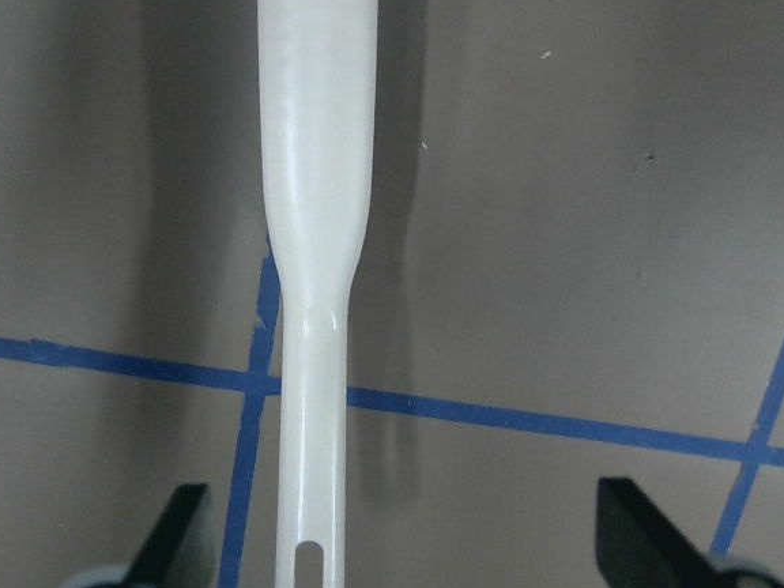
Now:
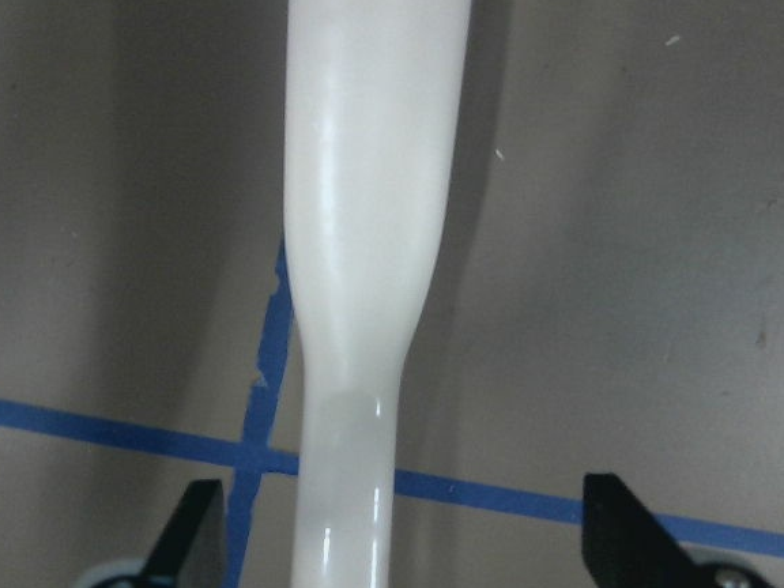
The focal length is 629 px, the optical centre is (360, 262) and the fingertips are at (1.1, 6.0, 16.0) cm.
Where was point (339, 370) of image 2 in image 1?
[306, 302]
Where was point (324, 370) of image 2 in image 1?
[295, 303]
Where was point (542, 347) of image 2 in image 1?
[469, 290]
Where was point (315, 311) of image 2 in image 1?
[287, 257]
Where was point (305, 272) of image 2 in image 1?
[279, 230]
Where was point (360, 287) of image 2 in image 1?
[316, 240]
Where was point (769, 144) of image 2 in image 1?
[628, 127]
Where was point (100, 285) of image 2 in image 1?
[139, 257]
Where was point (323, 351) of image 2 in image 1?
[294, 288]
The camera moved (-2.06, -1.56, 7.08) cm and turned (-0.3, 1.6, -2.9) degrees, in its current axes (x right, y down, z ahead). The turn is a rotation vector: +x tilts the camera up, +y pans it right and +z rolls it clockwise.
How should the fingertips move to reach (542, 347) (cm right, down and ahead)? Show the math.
Match in image 1: (469, 290)
Lens distortion: small
Corrected for the turn = (469, 290) rotated by (0.3, -1.6, 2.9) degrees = (450, 292)
Parallax in x = 450 - 542 = -92 px
Pixels from centre = 450 - 360 = 90 px
Depth = (focal length * move right - pixels from centre * move ahead) / parallax = (629 * (-2.06) - 90 * 7.08) / (-92) = (-1295.74 - 637.2) / (-92) = -1932.94 / (-92) = 21.0 cm
Right of the camera = (x - centre x) * depth / focal length = (542 - 360) * 21.0 / 629 = 6.1 cm
Down from the camera = (y - centre y) * depth / focal length = (347 - 262) * 21.0 / 629 = 2.8 cm
Offset = (right, down, depth) - fingertips = (6.1, 2.8, 21.0) - (1.1, 6.0, 16.0) = (5.0, -3.2, 5.0) cm
Between the fingers? no
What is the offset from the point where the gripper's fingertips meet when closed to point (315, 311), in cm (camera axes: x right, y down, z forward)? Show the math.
Match in image 1: (287, 257)
Lens distortion: small
Corrected for the turn = (287, 257) rotated by (0.3, -1.6, 2.9) degrees = (270, 250)
Parallax in y = 250 - 311 = -61 px
Pixels from centre = 250 - 262 = -12 px
Depth = (focal length * move down - pixels from centre * move ahead) / parallax = (629 * (-1.56) - (-12) * 7.08) / (-61) = (-981.24 - (-84.96)) / (-61) = -896.28 / (-61) = 14.7 cm
Right of the camera = (x - centre x) * depth / focal length = (315 - 360) * 14.7 / 629 = -1.1 cm
Down from the camera = (y - centre y) * depth / focal length = (311 - 262) * 14.7 / 629 = 1.1 cm
Offset = (right, down, depth) - fingertips = (-1.1, 1.1, 14.7) - (1.1, 6.0, 16.0) = (-2.2, -4.9, -1.3) cm
Between the fingers? no
